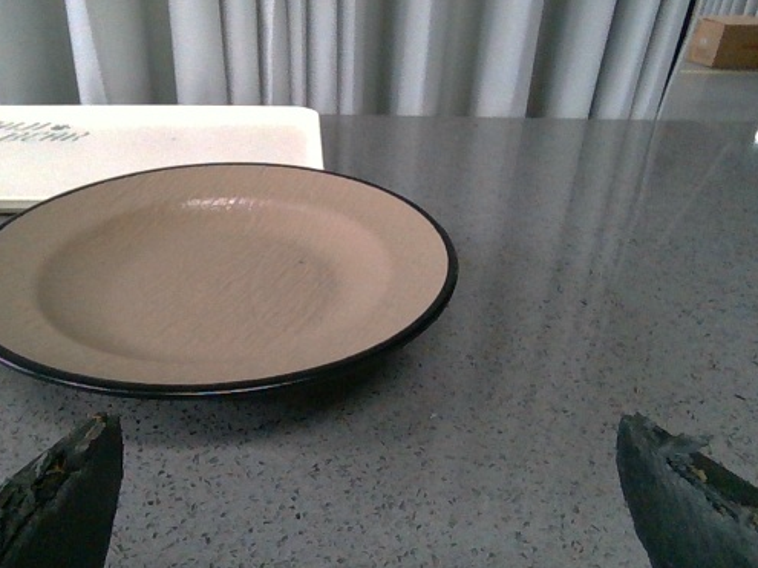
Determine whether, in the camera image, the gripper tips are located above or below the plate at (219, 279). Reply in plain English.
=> In the camera image, the gripper tips are below the plate at (219, 279).
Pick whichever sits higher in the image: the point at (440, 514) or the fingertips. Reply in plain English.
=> In the image, the fingertips appear higher than the point at (440, 514).
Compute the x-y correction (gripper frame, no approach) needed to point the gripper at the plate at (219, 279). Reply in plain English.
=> The gripper should go 5.4 centimetres left and 8.2 centimetres down.
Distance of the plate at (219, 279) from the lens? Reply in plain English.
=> I'd say 31.8 centimetres.
